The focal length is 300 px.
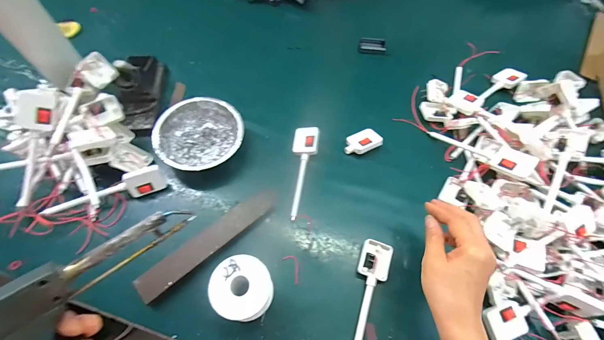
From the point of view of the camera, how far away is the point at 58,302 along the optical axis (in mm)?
227

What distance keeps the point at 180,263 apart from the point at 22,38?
394 mm

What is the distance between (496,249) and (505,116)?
239mm

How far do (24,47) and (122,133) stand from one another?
0.600 feet

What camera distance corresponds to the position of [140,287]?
14.29 inches

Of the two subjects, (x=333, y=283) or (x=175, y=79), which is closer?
(x=333, y=283)

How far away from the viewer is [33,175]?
16.05 inches

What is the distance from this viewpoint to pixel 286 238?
41.2 centimetres

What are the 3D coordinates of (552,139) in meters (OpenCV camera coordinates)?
(0.376, -0.046, 0.446)

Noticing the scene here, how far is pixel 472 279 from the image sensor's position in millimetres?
292

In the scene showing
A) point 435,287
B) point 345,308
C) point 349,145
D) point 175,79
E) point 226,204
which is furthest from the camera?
point 175,79

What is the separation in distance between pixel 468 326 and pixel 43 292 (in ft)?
1.192

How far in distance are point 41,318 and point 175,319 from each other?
0.169 m

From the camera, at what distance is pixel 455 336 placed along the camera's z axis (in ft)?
0.935

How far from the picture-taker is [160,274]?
0.376 metres

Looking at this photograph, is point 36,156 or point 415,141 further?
point 415,141

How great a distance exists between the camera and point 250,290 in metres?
0.327

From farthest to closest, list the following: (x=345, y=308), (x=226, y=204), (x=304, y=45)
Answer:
(x=304, y=45) > (x=226, y=204) > (x=345, y=308)

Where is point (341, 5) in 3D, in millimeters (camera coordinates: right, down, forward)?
(86, -354, 639)

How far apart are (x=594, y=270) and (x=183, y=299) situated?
0.526 metres

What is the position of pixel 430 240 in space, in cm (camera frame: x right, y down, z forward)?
(14.9, 8.1, 34.2)

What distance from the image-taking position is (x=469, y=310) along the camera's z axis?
0.291 meters

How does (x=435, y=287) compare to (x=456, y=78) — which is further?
(x=456, y=78)
